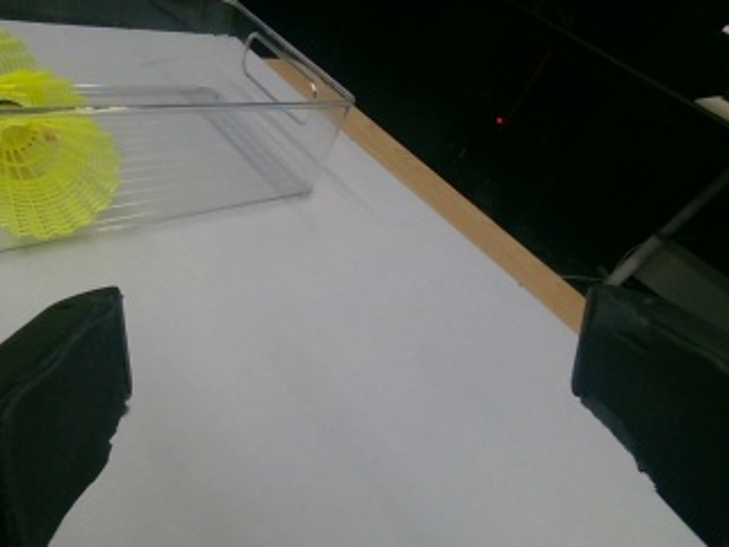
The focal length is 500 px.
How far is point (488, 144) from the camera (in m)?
1.729
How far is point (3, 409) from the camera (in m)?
0.056
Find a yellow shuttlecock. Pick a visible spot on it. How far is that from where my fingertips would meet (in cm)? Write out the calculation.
Where the fingertips would meet: pixel (348, 302), depth ≈ 11.2 cm
Yellow shuttlecock: pixel (42, 156), depth ≈ 21.6 cm
Forward = object depth - fingertip depth = 21.6 - 11.2 = 10.4 cm
Right of the fingertips ≈ -12.6 cm
Down from the fingertips ≈ -5.8 cm
Distance = √(forward² + right² + down²) = √(10.4² + (-12.6)² + (-5.8)²) = 17.3 cm
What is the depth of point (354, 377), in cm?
25.9
